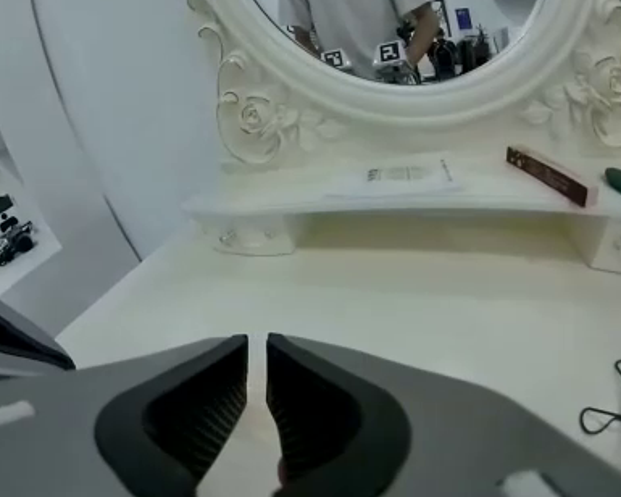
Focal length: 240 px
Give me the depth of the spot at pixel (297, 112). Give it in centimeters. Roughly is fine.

32

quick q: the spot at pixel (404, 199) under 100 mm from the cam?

nope

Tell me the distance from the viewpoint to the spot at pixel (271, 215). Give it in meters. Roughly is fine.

0.31

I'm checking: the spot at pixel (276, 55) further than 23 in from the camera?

nope

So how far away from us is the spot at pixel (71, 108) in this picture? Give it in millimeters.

501

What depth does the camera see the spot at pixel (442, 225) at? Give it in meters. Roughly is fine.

0.34

